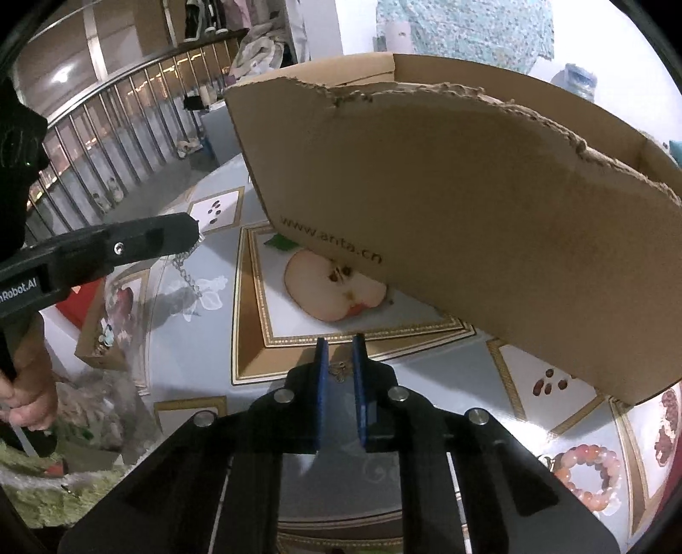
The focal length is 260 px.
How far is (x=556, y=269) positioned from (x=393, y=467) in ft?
0.343

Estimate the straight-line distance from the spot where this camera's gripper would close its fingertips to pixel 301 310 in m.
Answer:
0.037

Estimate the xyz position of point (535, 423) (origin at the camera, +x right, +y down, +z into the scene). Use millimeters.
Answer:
(99, 71, 89)

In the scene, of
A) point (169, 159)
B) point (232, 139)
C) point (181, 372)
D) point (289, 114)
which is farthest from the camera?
point (169, 159)

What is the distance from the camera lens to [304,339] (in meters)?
0.139

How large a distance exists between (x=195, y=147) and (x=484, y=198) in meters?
2.446

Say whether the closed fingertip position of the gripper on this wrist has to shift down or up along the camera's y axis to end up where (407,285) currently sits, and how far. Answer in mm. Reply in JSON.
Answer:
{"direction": "up", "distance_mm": 35}

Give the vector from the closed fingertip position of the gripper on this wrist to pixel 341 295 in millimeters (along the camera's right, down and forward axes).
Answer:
(1, -29, 25)

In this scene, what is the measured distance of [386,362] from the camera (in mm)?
125

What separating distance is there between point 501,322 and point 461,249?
1.88 inches

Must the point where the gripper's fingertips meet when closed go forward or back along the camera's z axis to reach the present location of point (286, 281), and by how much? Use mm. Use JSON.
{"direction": "forward", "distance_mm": 37}

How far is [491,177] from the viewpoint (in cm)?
6.7

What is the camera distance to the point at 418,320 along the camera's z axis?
0.137m

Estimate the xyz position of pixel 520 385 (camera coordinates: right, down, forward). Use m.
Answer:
(0.094, 0.054, 0.104)

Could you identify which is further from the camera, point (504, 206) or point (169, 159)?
point (169, 159)

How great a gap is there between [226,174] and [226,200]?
6.5 centimetres

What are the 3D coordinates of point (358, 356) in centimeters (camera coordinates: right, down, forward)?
(0.8, 3.1, 10.5)

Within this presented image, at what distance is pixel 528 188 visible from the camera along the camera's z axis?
61 millimetres

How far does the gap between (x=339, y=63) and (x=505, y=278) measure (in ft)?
0.643

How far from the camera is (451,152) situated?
70 millimetres

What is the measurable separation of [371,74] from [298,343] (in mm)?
244

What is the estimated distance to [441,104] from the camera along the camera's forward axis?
0.059 meters

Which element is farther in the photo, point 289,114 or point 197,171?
point 197,171

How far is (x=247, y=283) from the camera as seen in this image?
0.170m

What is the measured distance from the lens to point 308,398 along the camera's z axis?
3.17 inches

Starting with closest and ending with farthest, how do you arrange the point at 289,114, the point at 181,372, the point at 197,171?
the point at 289,114
the point at 181,372
the point at 197,171

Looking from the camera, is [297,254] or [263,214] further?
[263,214]
